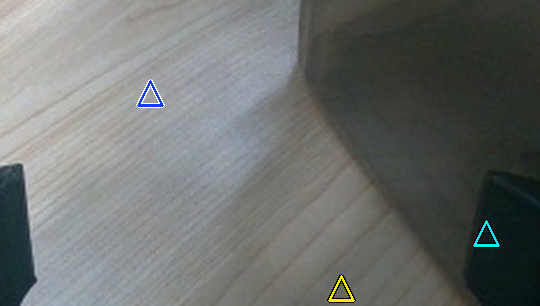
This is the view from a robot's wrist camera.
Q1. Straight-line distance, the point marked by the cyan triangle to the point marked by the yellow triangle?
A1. Estimated: 0.063 meters.

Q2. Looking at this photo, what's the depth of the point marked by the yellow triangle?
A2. Around 0.147 meters.

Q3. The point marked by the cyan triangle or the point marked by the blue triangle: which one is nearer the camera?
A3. The closer one is the point marked by the cyan triangle.

